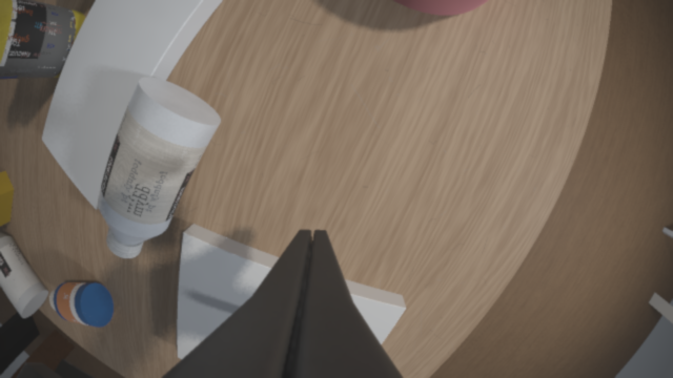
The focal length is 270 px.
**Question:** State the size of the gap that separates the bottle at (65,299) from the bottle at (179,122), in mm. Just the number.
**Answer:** 107

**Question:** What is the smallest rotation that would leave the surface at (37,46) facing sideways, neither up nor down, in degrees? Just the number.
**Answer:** 0

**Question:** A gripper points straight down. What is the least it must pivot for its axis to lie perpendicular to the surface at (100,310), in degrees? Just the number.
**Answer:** 90

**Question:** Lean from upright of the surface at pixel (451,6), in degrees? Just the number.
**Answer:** 0

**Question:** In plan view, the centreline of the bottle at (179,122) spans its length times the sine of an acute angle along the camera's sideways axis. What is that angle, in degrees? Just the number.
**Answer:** 36

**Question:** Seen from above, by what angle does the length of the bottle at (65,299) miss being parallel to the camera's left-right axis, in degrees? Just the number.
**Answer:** 11

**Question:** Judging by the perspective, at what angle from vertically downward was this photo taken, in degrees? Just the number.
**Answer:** 16

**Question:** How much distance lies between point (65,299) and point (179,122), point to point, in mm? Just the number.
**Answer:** 265

